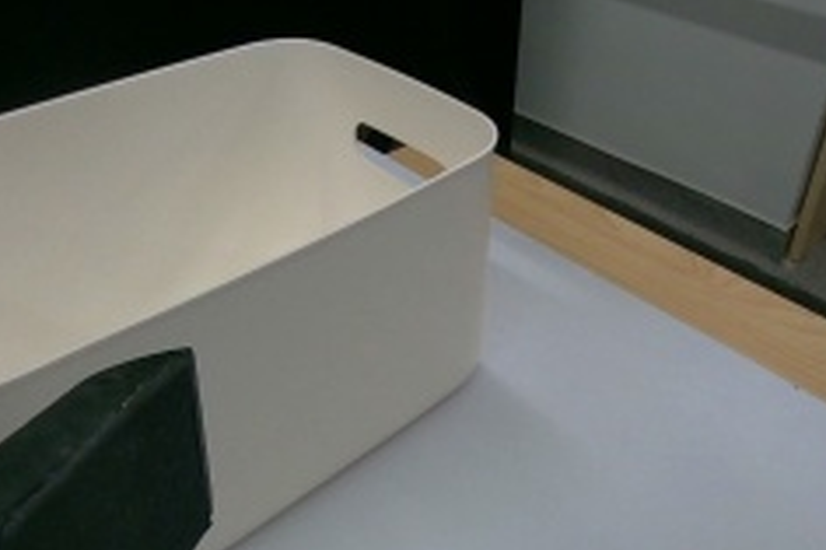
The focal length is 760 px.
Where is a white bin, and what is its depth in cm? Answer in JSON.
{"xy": [166, 211], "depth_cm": 42.5}
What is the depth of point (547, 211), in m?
0.601
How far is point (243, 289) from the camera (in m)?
0.263
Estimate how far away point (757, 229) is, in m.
1.568
